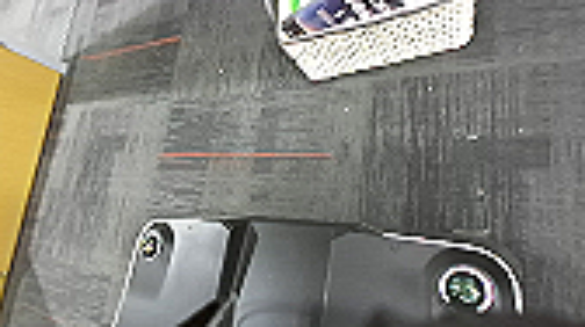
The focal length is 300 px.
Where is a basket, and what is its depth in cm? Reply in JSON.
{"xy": [381, 29], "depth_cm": 63.1}
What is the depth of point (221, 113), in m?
0.97
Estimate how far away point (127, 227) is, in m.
1.04
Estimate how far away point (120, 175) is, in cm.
111.9
